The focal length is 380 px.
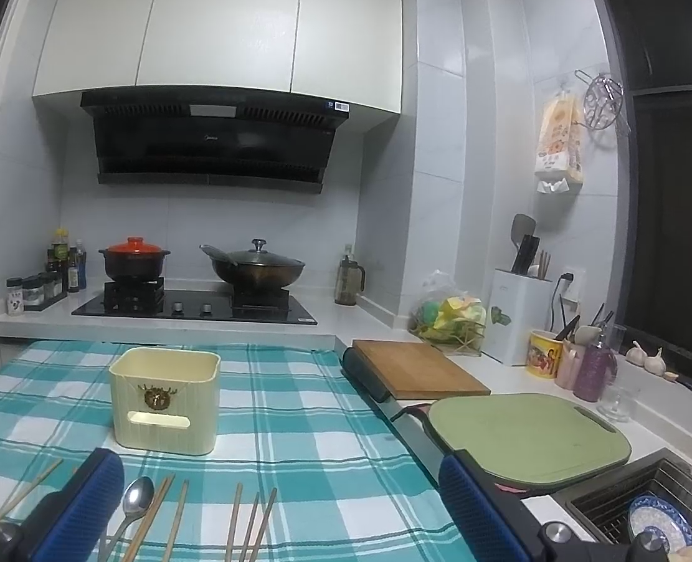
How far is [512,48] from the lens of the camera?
3.335 ft

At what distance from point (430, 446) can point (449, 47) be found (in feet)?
4.079

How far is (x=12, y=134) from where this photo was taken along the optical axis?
766mm

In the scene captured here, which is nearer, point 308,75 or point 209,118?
point 308,75

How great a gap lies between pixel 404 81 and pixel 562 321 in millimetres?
907

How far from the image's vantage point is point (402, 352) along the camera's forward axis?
0.883 m

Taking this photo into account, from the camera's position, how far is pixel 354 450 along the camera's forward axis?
57.7cm

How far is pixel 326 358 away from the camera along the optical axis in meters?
1.009

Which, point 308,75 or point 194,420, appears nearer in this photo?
point 194,420

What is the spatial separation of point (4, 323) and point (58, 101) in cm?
78.5

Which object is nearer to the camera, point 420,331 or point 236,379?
point 236,379

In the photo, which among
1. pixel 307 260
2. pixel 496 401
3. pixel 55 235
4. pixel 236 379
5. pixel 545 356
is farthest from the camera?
pixel 307 260

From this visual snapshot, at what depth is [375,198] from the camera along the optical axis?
1.438 m

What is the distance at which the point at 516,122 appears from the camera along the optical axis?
1.049 meters

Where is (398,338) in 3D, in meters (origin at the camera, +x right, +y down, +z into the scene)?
(0.153, 0.163, 1.095)

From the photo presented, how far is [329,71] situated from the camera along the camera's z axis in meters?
1.139

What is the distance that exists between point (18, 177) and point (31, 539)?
1.308m

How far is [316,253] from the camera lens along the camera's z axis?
159.4 centimetres

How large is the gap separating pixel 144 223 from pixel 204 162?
0.353 m

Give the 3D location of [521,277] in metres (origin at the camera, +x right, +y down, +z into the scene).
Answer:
(0.470, -0.023, 0.946)

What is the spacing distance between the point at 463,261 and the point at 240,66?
3.066ft

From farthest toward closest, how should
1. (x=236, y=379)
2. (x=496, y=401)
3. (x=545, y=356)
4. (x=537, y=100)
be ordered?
(x=537, y=100), (x=545, y=356), (x=236, y=379), (x=496, y=401)

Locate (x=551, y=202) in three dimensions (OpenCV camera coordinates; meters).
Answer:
(0.621, -0.251, 1.015)
